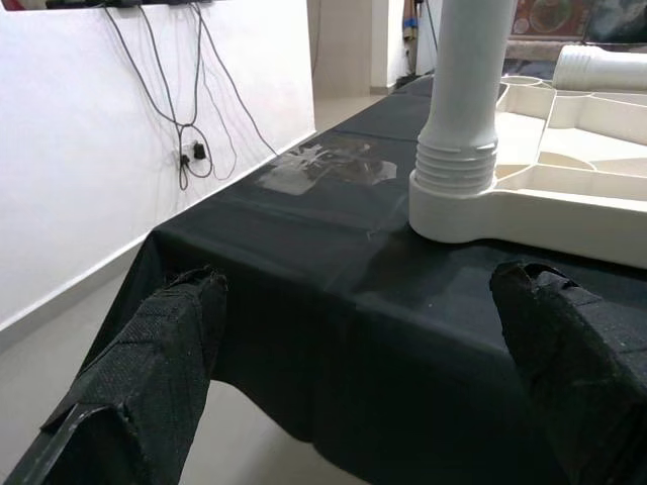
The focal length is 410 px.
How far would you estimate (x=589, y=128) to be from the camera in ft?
1.23

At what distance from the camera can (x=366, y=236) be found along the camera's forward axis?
0.25m

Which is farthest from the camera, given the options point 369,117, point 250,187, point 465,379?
point 369,117

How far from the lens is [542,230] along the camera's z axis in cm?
21.7

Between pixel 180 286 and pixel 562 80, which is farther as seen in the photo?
pixel 562 80

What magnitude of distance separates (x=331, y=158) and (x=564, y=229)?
0.21 meters

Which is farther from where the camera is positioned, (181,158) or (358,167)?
(181,158)

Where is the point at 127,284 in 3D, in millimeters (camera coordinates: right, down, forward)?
(-127, 29, 264)

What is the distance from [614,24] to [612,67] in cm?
70.4

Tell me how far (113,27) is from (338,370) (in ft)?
4.44

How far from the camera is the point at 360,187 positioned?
12.35 inches

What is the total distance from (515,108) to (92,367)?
45.2 cm

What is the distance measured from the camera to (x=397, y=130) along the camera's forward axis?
429 mm

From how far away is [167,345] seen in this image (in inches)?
2.71

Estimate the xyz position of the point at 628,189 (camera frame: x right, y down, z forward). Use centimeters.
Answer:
(16.4, -2.7, 22.0)

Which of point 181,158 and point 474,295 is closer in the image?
point 474,295

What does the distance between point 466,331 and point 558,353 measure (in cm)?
10.7

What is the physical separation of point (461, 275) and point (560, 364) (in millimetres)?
141

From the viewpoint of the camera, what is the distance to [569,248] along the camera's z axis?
0.22 meters

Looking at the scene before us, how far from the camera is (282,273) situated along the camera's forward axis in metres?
0.22

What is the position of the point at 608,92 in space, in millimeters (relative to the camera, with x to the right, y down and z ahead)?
(277, -144, 398)

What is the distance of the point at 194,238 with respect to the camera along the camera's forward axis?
0.26 metres

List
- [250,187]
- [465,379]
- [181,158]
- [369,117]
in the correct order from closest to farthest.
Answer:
[465,379] < [250,187] < [369,117] < [181,158]
